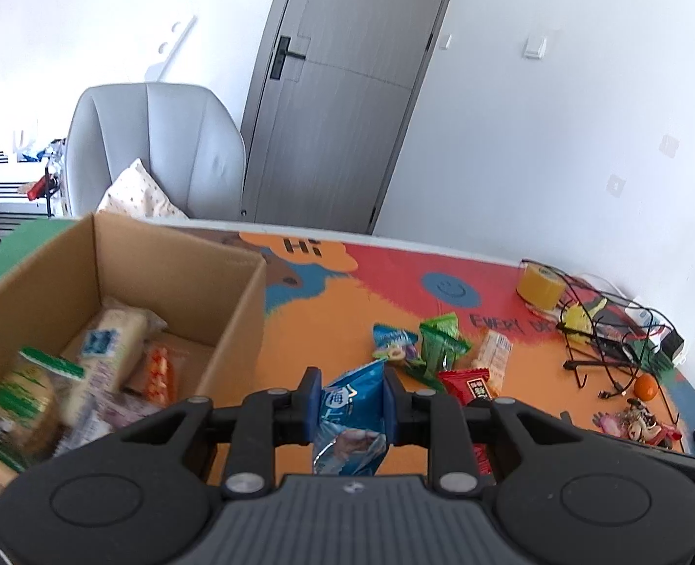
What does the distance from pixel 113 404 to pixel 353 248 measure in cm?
41.5

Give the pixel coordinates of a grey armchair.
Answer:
(157,150)

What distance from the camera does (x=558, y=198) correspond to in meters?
0.94

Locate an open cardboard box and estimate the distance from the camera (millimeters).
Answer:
(180, 267), 254 millimeters

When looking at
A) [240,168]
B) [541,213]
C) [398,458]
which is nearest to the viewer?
[398,458]

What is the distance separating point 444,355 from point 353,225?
1.91 metres

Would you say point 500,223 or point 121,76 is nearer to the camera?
point 500,223

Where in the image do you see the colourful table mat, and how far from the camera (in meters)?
[337, 326], 0.375 meters

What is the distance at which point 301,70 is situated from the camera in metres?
1.59

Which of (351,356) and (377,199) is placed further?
(377,199)

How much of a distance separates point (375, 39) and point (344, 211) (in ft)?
3.31

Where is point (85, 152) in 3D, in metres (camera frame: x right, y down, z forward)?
(-0.539, -0.269, 0.569)

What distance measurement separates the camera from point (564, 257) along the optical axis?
91.9cm

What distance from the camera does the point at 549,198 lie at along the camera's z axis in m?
0.98

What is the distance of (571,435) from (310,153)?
6.390ft

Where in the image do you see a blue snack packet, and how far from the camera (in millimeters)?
(352, 424), 125 millimeters

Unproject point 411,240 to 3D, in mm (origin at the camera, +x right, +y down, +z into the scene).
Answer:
(315, -207, 1774)

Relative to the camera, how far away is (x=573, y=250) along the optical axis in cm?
88.4

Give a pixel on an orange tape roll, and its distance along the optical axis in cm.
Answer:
[540,284], 53.7 cm

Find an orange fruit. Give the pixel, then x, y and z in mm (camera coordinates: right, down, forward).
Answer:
(644, 386), at (440, 152, 386)

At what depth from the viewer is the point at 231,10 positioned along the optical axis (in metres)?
1.31

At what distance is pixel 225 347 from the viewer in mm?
171

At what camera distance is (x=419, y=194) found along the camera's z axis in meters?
1.73
